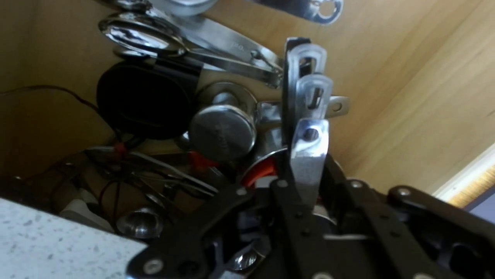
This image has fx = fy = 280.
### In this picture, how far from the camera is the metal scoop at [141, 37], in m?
~0.172 m

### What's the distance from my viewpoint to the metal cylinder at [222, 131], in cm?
~18.8 cm

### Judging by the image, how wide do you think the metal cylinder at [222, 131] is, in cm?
~4.2 cm

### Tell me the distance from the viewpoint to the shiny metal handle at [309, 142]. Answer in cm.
~15.7 cm

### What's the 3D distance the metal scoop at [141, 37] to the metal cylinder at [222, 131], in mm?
~76 mm

